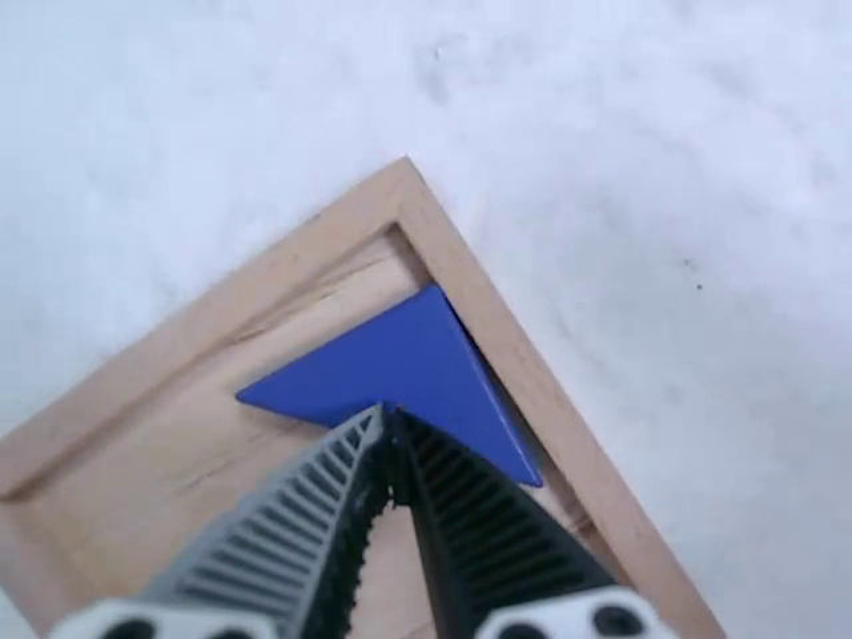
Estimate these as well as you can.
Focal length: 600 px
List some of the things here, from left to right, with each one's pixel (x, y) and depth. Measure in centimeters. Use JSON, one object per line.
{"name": "wooden tray", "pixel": [100, 489], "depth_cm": 13.0}
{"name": "blue triangle block", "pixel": [416, 356], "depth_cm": 12.5}

